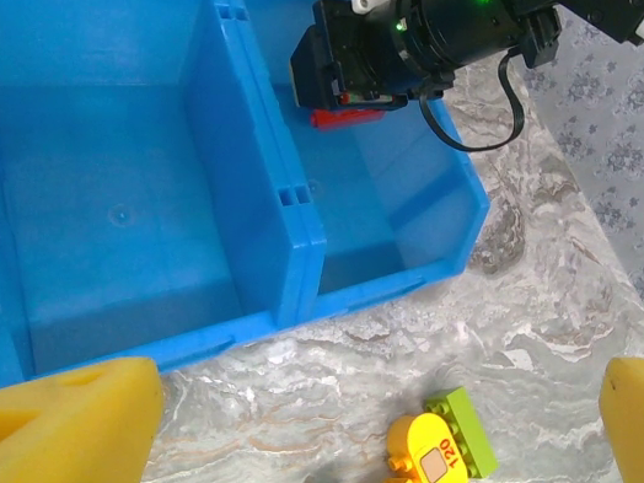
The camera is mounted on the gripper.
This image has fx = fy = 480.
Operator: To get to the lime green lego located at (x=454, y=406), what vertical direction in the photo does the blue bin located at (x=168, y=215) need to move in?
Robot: down
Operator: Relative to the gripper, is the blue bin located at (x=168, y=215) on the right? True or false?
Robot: false
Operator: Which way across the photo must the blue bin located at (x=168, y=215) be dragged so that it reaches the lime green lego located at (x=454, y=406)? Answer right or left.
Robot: right
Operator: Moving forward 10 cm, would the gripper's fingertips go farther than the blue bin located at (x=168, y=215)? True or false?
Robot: false
